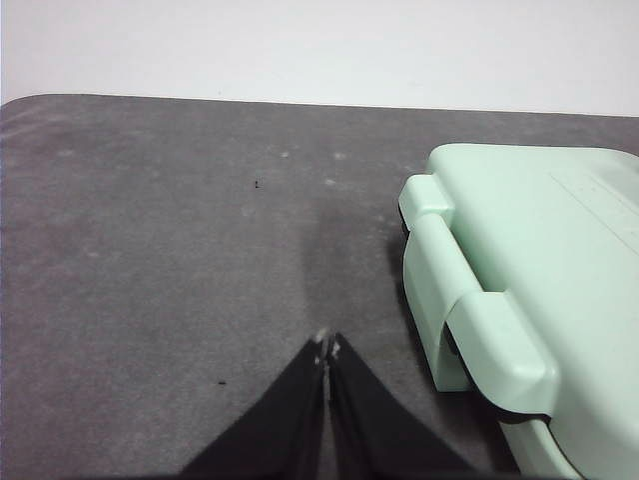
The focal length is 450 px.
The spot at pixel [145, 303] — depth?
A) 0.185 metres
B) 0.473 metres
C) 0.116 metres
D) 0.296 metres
D) 0.296 metres
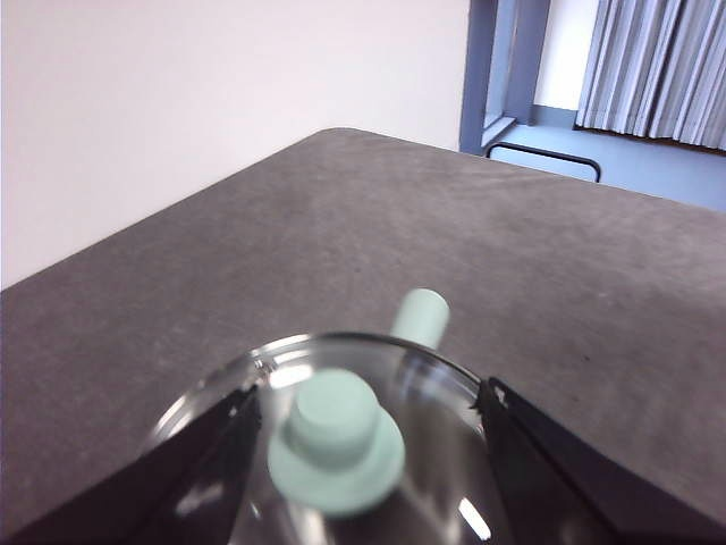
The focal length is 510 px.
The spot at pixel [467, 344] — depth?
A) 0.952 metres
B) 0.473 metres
B) 0.473 metres
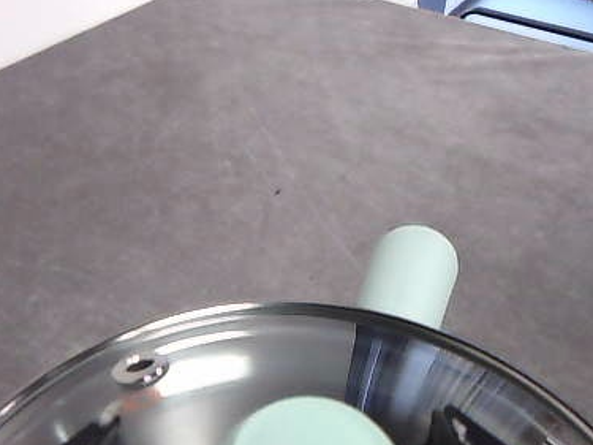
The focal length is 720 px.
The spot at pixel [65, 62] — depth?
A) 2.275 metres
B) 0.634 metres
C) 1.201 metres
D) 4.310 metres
B) 0.634 metres
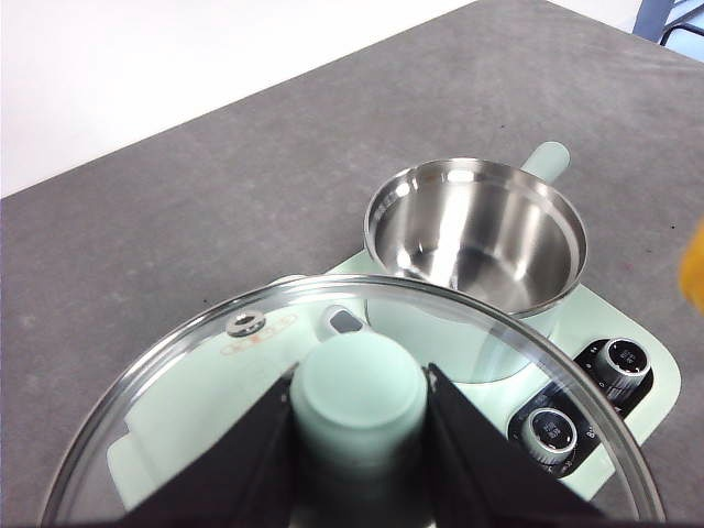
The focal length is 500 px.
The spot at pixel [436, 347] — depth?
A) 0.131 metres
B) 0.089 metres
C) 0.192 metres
C) 0.192 metres
